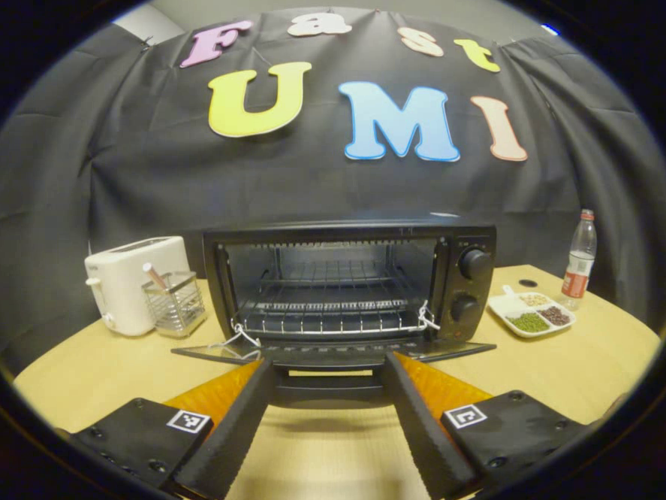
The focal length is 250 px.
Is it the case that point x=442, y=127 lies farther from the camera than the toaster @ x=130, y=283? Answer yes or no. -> yes
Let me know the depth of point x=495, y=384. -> roughly 19.8 cm
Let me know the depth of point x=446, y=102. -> roughly 59.0 cm
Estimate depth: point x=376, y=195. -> roughly 63.0 cm
